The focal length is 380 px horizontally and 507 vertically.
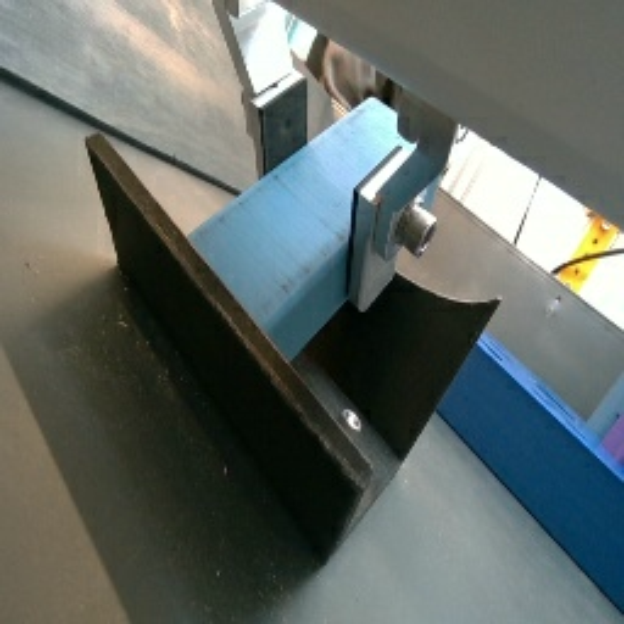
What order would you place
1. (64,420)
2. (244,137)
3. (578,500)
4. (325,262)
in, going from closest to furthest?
(64,420), (325,262), (578,500), (244,137)

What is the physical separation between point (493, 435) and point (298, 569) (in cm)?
21.7

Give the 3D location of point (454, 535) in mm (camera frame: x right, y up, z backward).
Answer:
(68, -76, -171)

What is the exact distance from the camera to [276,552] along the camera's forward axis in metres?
0.10

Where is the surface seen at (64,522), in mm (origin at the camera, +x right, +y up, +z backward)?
(-48, -32, -75)

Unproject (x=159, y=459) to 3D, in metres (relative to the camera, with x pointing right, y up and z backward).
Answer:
(-0.038, -0.029, -0.100)

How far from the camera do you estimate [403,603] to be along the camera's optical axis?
119mm

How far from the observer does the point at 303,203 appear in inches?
4.97

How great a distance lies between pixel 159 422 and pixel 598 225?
65.3 centimetres

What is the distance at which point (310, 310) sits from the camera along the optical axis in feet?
0.40

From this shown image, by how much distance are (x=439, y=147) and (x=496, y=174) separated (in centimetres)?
146.8

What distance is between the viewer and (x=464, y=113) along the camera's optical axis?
6.5cm

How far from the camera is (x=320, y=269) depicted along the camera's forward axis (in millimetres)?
116

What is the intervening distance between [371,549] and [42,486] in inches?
3.85

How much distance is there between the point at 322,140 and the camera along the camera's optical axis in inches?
5.56

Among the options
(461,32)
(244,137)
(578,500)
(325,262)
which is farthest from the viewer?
(244,137)

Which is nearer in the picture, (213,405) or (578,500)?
(213,405)

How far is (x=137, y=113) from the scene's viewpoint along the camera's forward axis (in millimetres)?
296

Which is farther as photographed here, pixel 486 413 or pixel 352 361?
pixel 486 413

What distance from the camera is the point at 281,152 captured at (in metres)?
0.14

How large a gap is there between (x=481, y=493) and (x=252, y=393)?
0.618 ft

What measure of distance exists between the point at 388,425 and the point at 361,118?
101 mm

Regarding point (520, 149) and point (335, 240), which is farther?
point (335, 240)
